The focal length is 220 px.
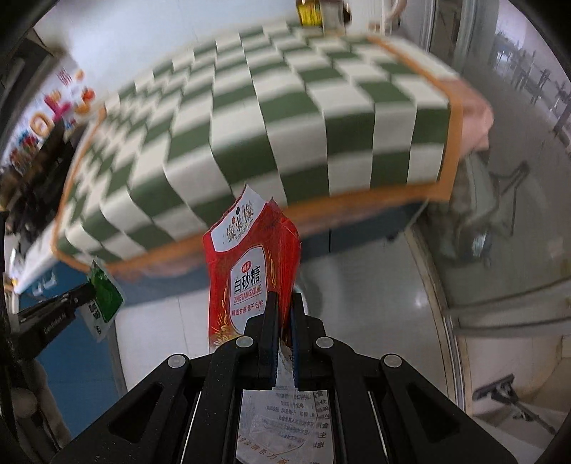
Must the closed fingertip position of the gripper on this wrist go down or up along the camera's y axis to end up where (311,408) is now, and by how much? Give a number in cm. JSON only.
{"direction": "down", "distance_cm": 4.5}

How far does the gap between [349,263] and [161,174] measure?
2.867ft

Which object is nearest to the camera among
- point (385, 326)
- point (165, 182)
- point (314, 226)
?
point (165, 182)

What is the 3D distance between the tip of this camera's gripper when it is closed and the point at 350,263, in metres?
0.901

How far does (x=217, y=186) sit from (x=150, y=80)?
0.578 m

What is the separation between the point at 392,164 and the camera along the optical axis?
0.330 meters

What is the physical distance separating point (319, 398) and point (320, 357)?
0.125 feet

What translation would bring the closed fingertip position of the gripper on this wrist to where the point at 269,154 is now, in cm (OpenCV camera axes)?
(-2.4, -15.8, 15.7)

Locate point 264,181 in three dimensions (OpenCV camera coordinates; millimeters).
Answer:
(-32, -94, 328)

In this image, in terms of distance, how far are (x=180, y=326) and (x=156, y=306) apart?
0.657 ft

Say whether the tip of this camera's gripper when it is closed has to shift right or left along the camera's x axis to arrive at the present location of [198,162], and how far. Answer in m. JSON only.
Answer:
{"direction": "left", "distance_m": 0.119}

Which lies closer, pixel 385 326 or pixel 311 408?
pixel 311 408

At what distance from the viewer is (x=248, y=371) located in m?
0.066

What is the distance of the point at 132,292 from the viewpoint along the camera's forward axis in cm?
74.6

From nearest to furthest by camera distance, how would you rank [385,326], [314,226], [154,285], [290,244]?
[290,244] → [314,226] → [154,285] → [385,326]

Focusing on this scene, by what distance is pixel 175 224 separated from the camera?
0.361m

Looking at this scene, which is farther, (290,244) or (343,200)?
(343,200)

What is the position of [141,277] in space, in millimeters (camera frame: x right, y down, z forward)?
(-425, 103, 545)

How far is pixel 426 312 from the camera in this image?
83.7 cm

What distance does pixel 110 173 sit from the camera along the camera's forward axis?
30.9 centimetres

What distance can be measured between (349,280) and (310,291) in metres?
0.181

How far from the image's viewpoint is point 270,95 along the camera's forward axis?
0.286 m

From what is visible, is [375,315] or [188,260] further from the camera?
[375,315]

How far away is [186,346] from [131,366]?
50.7cm

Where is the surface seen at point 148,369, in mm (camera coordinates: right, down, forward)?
(-795, 742, 937)

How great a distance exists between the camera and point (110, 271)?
0.445 metres

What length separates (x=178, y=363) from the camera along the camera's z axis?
0.062m
